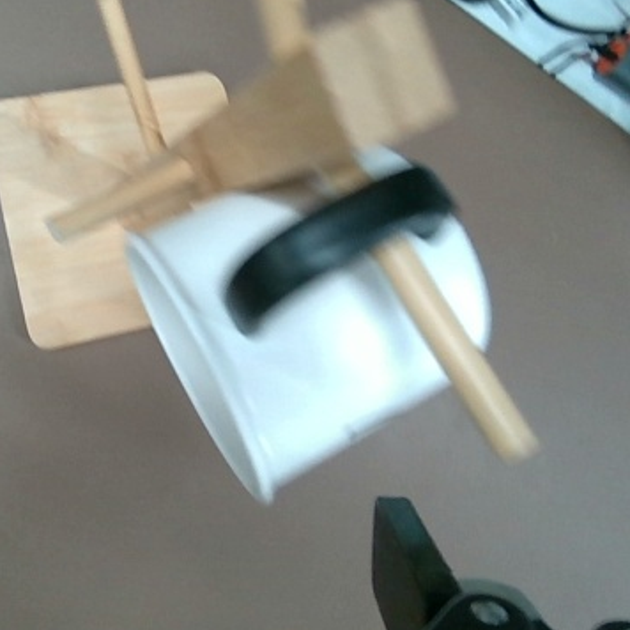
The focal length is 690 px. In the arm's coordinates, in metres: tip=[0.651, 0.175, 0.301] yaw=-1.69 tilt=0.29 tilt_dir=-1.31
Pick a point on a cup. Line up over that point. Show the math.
Cup: at (337, 360)
Where the gripper would land: (77, 379)
Error right in the picture ≈ 0.049 m
Error up in the picture ≈ 0.038 m
Picture right, in the arm's axes = (cos(yaw), sin(yaw)) = (cos(-1.69), sin(-1.69)) = (-0.119, -0.993)
Picture up, in the arm's axes = (-sin(yaw), cos(yaw)) = (0.993, -0.119)
Move = error right × picture right + error up × picture up = 0.049 × (-0.119, -0.993) + 0.038 × (0.993, -0.119) = (0.032, -0.053) m
Goal = tip + move = (0.651, 0.175) + (0.032, -0.053) = (0.683, 0.122) m
Length of the move = √(0.032² + (-0.053)²) = 0.062 m
Lined up before moving (within 0.02 m)? 0.062 ≥ 0.02, so no
